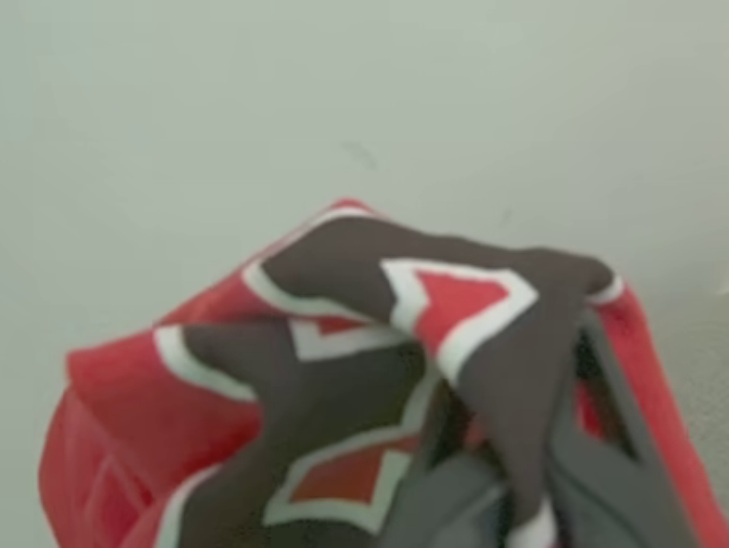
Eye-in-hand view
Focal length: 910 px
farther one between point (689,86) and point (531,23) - Point (689,86).
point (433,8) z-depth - 707 millimeters.
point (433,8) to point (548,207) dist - 240 millimeters.
